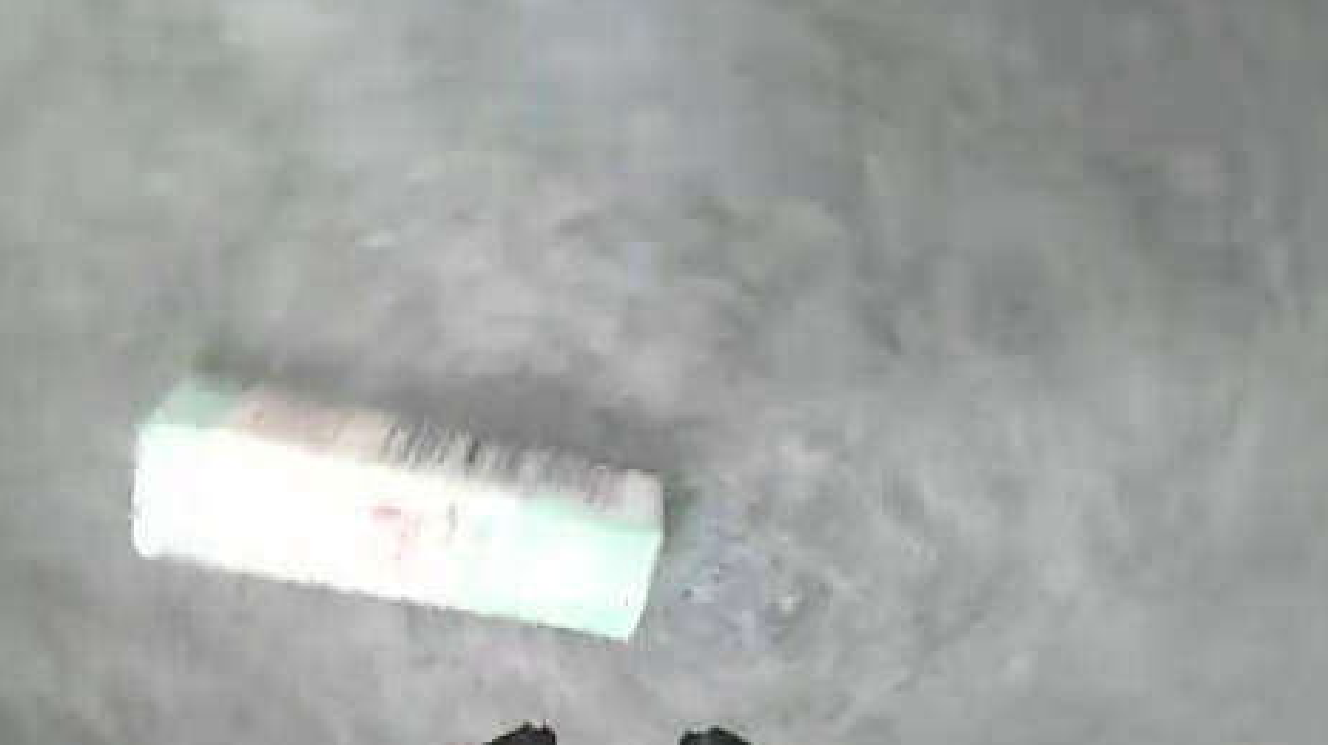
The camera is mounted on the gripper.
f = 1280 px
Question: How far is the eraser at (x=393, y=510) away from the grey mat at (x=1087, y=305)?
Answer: 8.3 centimeters

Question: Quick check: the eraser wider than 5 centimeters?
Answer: no

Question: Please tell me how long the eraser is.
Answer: 5.9 centimeters

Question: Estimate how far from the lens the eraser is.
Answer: 14.5 centimeters

